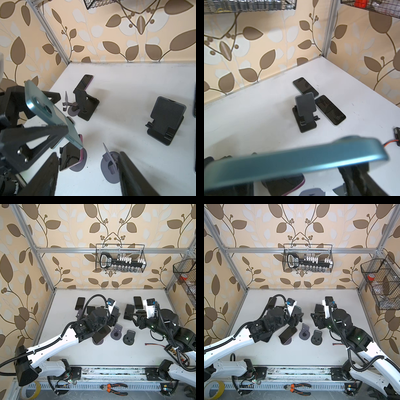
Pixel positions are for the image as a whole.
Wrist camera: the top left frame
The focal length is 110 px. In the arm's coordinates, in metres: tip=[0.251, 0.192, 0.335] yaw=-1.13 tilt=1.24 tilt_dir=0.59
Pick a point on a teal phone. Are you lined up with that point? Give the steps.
Teal phone: pixel (49, 115)
Going straight down, the gripper lands at: (132, 190)
Offset right in the picture ≈ -0.055 m
Offset up in the picture ≈ 0.055 m
Picture right, in the arm's axes = (cos(yaw), sin(yaw)) = (cos(-1.13), sin(-1.13)) = (0.427, -0.904)
Picture up, in the arm's axes = (-sin(yaw), cos(yaw)) = (0.904, 0.427)
Move = offset right * picture right + offset up * picture up = -0.055 * (0.427, -0.904) + 0.055 * (0.904, 0.427) = (0.026, 0.073) m
Target = tip + move = (0.251, 0.192) + (0.026, 0.073) = (0.277, 0.265) m
Distance to move = sqrt(0.026^2 + 0.073^2) = 0.077 m
Lined up (within 0.02 m)? 0.077 >= 0.02, so no
